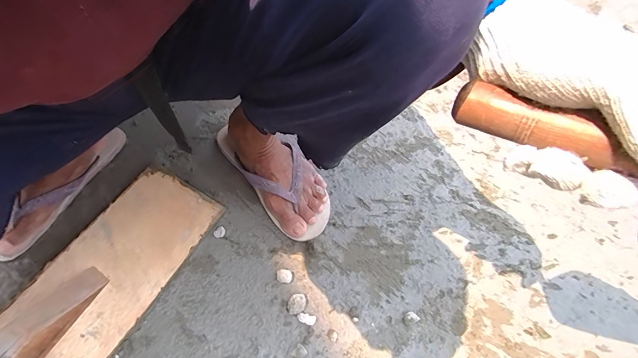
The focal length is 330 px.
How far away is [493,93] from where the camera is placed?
0.22 meters

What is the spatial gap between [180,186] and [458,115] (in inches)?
16.97

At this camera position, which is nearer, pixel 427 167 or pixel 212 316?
pixel 212 316

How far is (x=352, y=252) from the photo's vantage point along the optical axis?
485 mm

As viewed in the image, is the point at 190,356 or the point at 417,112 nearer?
the point at 190,356

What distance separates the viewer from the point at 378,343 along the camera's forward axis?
1.405 ft

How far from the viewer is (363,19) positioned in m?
0.14

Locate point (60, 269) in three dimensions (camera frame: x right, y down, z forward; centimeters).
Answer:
(-35.3, 12.2, 43.2)

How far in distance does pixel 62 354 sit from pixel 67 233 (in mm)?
170

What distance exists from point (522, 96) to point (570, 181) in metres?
0.06

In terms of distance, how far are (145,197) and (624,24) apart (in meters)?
1.47

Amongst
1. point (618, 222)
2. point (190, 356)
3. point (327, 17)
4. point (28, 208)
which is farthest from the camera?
point (618, 222)

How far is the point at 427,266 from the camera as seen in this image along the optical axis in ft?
1.57

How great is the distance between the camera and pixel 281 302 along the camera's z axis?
0.44 metres

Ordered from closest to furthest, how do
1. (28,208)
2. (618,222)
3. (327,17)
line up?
(327,17)
(28,208)
(618,222)

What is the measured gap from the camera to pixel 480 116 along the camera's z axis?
0.713 ft

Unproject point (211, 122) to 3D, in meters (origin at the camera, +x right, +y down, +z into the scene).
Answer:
(-0.201, -0.106, 0.601)

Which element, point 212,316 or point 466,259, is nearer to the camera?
point 212,316

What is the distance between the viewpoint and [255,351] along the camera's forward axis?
0.41m

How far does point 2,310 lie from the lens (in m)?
0.41

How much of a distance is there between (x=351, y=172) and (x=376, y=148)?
0.227 feet

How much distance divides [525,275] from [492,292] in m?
0.06

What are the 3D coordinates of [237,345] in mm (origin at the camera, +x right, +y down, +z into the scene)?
(-104, 209, 416)
